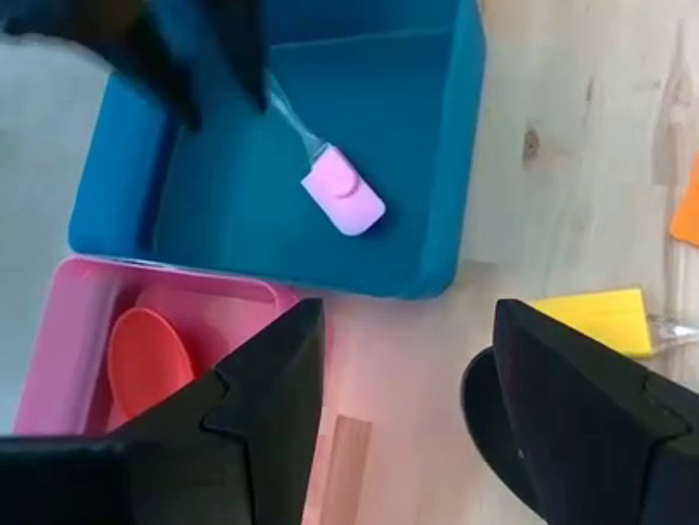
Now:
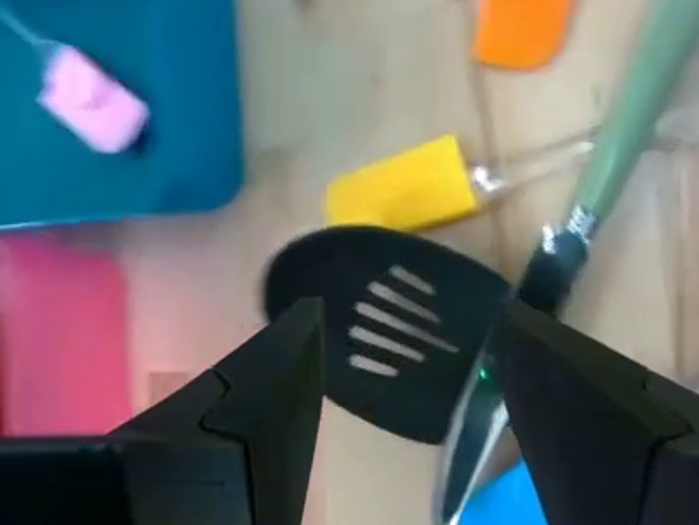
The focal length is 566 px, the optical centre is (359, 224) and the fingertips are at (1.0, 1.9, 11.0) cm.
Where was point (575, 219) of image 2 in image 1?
out of view
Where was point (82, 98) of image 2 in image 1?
[336, 187]
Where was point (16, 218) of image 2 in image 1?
[261, 268]
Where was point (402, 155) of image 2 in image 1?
[592, 294]
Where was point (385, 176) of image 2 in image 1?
[574, 307]
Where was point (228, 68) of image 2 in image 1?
[461, 195]
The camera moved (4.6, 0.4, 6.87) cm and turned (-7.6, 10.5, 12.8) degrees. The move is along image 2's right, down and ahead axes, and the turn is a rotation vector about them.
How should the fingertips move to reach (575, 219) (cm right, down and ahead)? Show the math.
Same point in image 1: out of view, so can't triangulate
Estimated depth ≈ 19.8 cm
Right of the camera = (x - centre x) * depth / focal length = (575 - 359) * 19.8 / 566 = 7.6 cm
Down from the camera = (y - centre y) * depth / focal length = (219 - 224) * 19.8 / 566 = -0.2 cm
From the fingertips = (right, down, depth) - fingertips = (7.6, -0.2, 19.8) - (1.0, 1.9, 11.0) = (6.6, -2.1, 8.8) cm
If I closed now, would that point be between the fingertips? no
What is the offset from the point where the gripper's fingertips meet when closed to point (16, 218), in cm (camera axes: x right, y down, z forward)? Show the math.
Same point in image 1: (261, 268)
Lens distortion: small
Corrected for the turn = (261, 268) rotated by (7.6, -10.5, -12.8) degrees = (155, 227)
Disparity in x = 155 - 16 = 139 px
Pixels from centre = 155 - 359 = -204 px
Depth = (focal length * move right - pixels from centre * move ahead) / disparity = (566 * 4.6 - (-204) * 6.87) / 139 = (2603.6 - (-1401.48)) / 139 = 4005.08 / 139 = 28.8 cm
Right of the camera ≈ -17.7 cm
Down from the camera ≈ -0.3 cm
From the fingertips = (right, down, depth) - fingertips = (-17.7, -0.3, 28.8) - (1.0, 1.9, 11.0) = (-18.7, -2.2, 17.8) cm
If I closed now, would that point be between the fingertips? no
